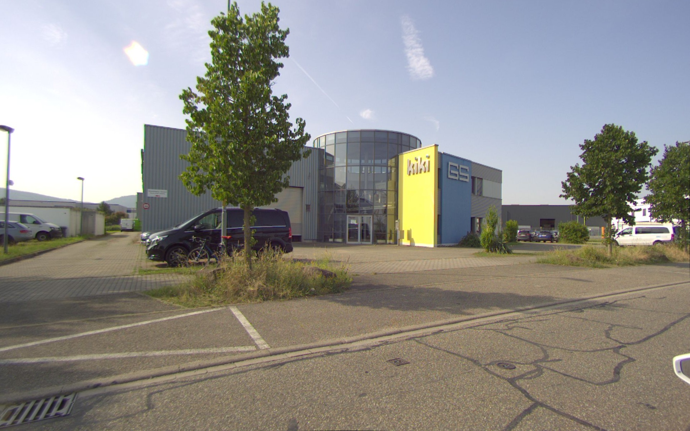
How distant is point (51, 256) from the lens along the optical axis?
45.7 feet

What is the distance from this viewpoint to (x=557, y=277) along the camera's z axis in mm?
9957

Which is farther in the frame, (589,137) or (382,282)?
(589,137)

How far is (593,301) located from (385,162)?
879 inches

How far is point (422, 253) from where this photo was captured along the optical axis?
650 inches

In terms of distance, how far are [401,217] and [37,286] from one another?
23.4 m

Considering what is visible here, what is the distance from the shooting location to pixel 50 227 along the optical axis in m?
25.3

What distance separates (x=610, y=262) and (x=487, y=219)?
562 cm

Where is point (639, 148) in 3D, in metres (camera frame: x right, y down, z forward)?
(11.81, -2.70, 14.31)

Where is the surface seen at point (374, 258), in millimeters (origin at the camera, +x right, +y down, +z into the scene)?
(1017, 1485, 13423)

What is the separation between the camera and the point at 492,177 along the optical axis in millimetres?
33512

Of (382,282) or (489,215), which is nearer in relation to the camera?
(382,282)

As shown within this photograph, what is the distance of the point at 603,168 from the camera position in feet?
46.7

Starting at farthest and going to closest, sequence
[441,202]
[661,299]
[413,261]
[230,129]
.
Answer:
[441,202], [413,261], [661,299], [230,129]

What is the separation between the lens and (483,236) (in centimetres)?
1794

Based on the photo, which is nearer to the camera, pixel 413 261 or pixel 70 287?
pixel 70 287

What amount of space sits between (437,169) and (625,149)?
13.3 metres

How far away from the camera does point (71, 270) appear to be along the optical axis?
9.90m

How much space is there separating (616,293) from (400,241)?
20.1m

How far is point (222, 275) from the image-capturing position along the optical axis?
7.37m

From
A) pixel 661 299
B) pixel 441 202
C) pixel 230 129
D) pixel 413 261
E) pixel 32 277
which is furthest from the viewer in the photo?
pixel 441 202

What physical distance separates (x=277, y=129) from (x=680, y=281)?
38.2 feet

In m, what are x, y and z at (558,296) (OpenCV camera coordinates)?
(4.50, 1.60, 7.56)
